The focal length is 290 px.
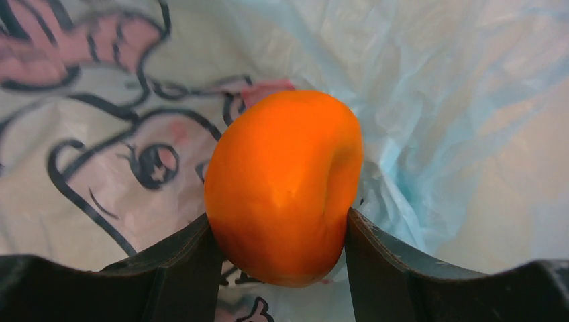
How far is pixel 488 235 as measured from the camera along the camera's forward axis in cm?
19.4

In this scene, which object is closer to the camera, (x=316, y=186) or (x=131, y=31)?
(x=316, y=186)

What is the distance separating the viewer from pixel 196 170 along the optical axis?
16.4 centimetres

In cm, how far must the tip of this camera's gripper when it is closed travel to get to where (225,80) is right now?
7.9

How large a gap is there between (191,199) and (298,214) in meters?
0.090

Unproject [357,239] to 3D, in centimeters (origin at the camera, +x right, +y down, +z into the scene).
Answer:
(2.7, 3.0, 11.9)

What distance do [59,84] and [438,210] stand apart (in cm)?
22.9

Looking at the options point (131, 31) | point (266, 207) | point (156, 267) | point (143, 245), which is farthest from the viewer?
point (143, 245)

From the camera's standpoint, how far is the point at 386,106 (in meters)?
0.170

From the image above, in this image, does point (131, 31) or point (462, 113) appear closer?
point (131, 31)

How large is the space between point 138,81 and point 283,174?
0.105 meters

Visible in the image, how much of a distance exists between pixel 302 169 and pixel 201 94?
8.5 centimetres

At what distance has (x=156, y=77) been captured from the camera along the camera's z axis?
0.153m

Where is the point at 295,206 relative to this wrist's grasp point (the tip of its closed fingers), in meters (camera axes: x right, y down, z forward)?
(0.004, -0.012, -0.050)

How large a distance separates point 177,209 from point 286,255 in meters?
0.091

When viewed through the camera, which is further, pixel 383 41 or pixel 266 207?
pixel 383 41

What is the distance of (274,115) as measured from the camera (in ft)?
0.358

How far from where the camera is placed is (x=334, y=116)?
117 millimetres

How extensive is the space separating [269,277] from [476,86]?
0.535 ft

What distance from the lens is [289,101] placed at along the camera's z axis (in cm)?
11.4

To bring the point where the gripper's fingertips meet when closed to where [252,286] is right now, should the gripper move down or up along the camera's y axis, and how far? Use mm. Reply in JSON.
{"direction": "down", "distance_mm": 45}

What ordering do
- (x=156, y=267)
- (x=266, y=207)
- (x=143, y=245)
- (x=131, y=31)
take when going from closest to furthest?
1. (x=156, y=267)
2. (x=266, y=207)
3. (x=131, y=31)
4. (x=143, y=245)

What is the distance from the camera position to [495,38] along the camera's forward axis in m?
0.170

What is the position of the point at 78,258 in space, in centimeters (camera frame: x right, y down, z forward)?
(-12.2, 5.4, 16.5)

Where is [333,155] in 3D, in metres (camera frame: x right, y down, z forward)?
(0.017, -0.004, 0.116)

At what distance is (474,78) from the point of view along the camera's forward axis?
0.567 ft

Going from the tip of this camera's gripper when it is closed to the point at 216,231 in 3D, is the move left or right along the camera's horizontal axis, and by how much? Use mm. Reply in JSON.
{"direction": "left", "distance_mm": 27}
